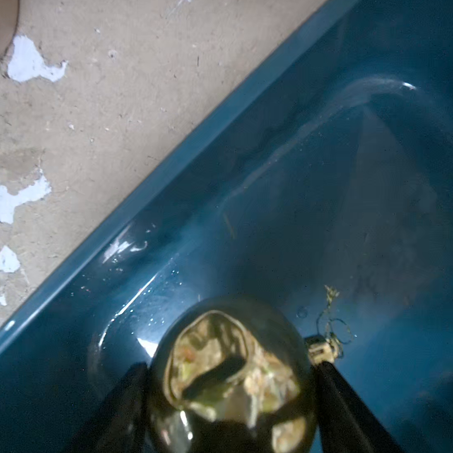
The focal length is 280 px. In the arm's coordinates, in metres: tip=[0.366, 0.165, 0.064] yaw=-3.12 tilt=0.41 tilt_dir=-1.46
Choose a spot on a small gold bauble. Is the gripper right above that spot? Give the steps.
Small gold bauble: pixel (231, 399)
Spot straight below the gripper: (230, 380)
Error right in the image ~ 0.001 m
Error up in the image ~ 0.007 m (measured parallel to the ground, though from here the point appears below the landing spot)
Image right, in the arm's axes = (cos(yaw), sin(yaw)) = (cos(-3.12), sin(-3.12)) = (-1.000, -0.022)
Image up, in the arm's axes = (-sin(yaw), cos(yaw)) = (0.022, -1.000)
Move = error right * image right + error up * image up = 0.001 * (-1.000, -0.022) + 0.007 * (0.022, -1.000) = (-0.001, -0.007) m
Goal = tip + move = (0.366, 0.165) + (-0.001, -0.007) = (0.365, 0.158) m
Length of the move = sqrt((-0.001)**2 + (-0.007)**2) = 0.007 m
Lined up (within 0.02 m)? 0.007 < 0.02, so yes
